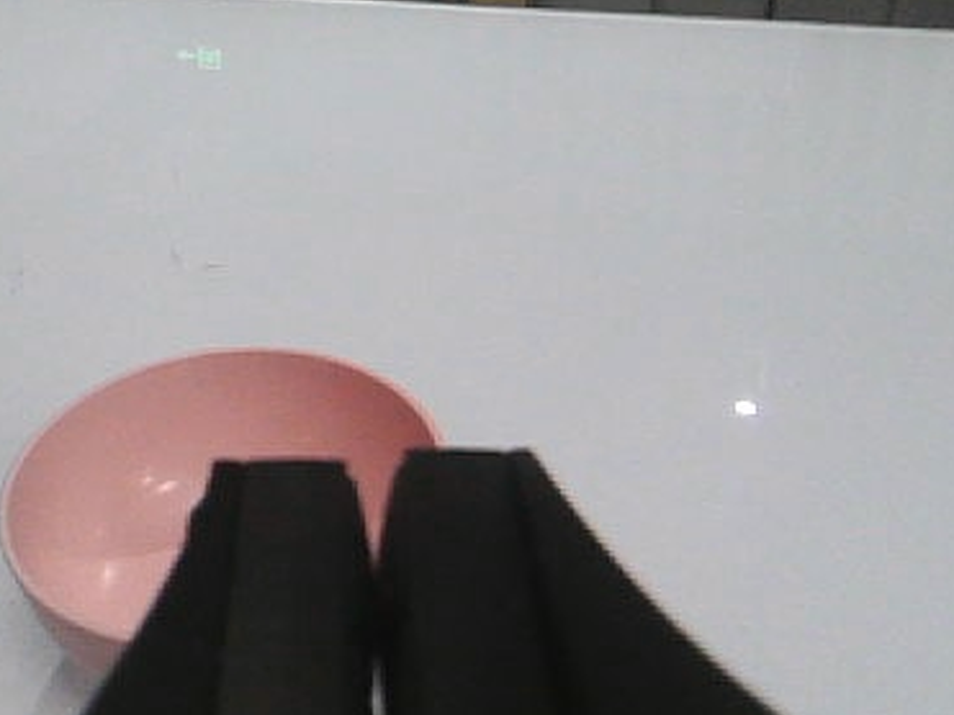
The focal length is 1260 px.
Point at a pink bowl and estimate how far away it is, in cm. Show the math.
Pixel: (104, 492)
Edge pixels: (14, 568), (399, 388)
Apparent size = sqrt((399 - 14)**2 + (568 - 388)**2) = 425 px
True size ~ 13.0 cm
Distance = focal length * true size / apparent size = 1260 * 13.0 / 425 = 38.5 cm
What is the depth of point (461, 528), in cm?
10.1
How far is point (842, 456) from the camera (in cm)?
47.1
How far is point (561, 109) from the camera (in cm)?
76.5
